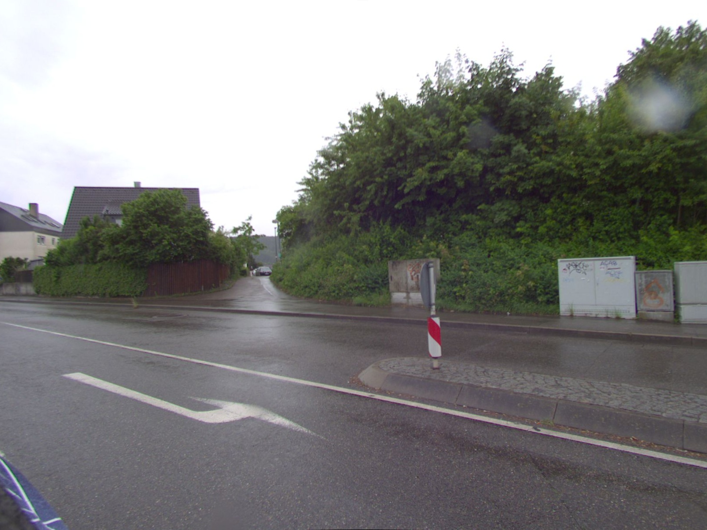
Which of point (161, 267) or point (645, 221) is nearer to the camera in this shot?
point (645, 221)

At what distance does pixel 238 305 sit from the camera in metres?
17.1

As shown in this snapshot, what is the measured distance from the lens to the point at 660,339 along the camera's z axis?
8.53m

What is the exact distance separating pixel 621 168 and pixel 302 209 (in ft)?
66.3

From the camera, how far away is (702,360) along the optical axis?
10.1 meters

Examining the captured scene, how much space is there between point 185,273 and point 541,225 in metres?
17.5

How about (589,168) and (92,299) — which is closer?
(589,168)

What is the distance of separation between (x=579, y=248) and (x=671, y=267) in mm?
2866

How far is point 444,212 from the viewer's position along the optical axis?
59.8ft

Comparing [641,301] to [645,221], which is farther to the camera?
[645,221]

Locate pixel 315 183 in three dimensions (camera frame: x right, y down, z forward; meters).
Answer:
(-1.94, -4.03, 22.52)

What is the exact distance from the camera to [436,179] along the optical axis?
15900 mm

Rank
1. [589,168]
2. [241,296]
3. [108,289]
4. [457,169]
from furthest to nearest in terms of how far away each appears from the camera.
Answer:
[108,289] → [241,296] → [457,169] → [589,168]

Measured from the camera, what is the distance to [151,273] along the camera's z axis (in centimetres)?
2301

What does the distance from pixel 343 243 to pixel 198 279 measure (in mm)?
8396

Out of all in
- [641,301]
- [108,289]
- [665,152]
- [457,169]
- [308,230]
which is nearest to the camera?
[641,301]

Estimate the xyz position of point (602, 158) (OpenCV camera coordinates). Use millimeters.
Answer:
(7896, -3264, 13714)

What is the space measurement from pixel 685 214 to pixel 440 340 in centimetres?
874

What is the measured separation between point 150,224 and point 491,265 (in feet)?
54.2

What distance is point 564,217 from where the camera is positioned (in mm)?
14923

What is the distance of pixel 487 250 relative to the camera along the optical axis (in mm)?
15353

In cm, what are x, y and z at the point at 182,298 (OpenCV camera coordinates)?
(-863, 165, 2260)

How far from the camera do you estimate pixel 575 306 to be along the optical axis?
11.8m
